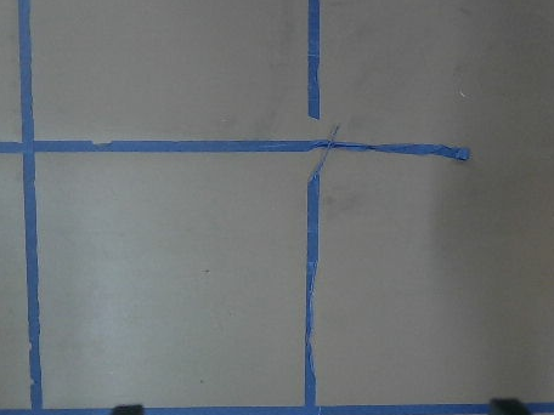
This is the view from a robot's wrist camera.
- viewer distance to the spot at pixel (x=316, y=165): 19.2 inches
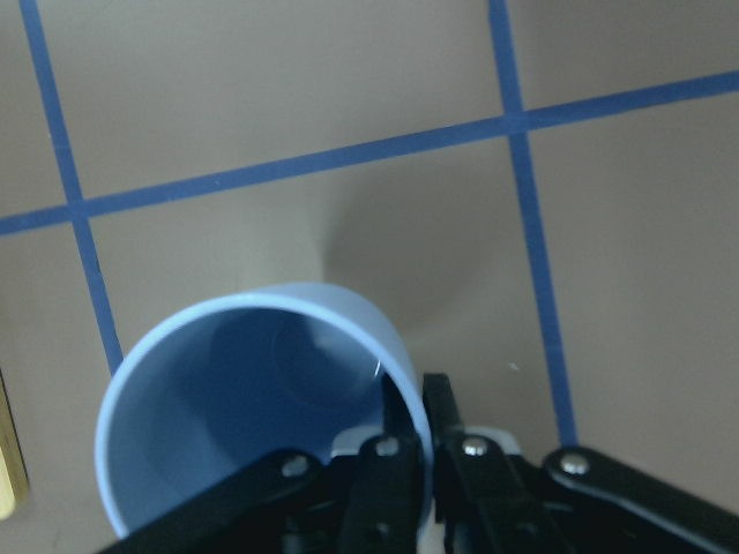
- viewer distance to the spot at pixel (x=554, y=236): 10.9 inches
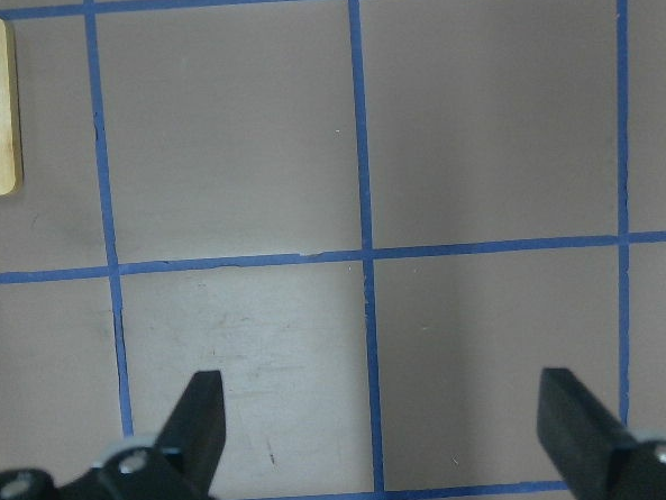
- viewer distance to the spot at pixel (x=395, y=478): 20.3 inches
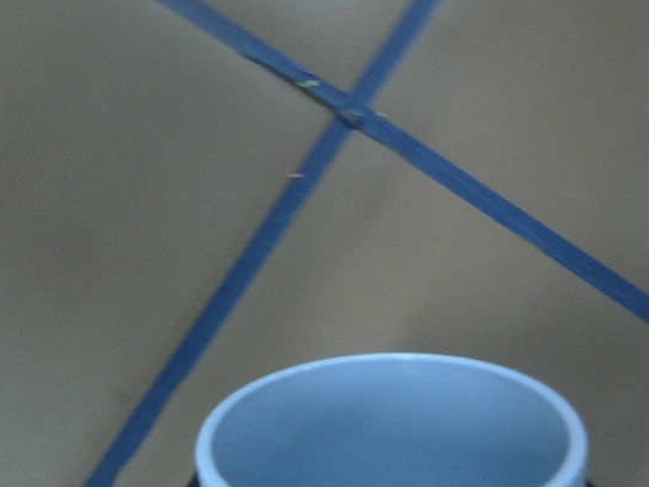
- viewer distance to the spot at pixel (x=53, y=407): 8.7 inches
